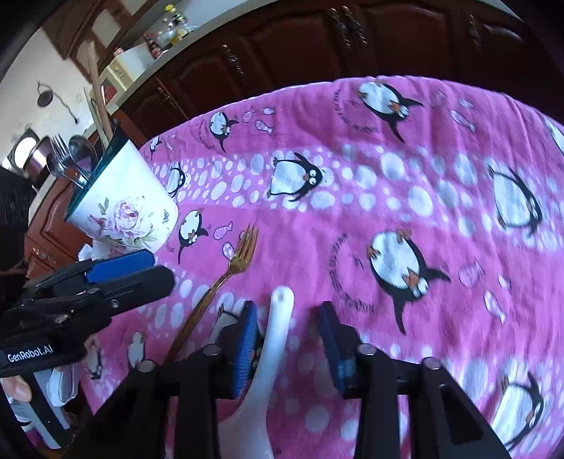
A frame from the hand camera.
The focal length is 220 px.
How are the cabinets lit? Dimly, with dark shadows.
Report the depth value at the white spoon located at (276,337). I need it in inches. 4.6 inches
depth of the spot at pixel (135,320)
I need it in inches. 6.9 inches
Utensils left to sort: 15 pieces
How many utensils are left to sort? There are 15 pieces left to sort.
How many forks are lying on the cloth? There is one fork lying on the cloth.
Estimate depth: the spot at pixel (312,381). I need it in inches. 3.8 inches
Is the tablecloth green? No, the tablecloth is pinkish purple.
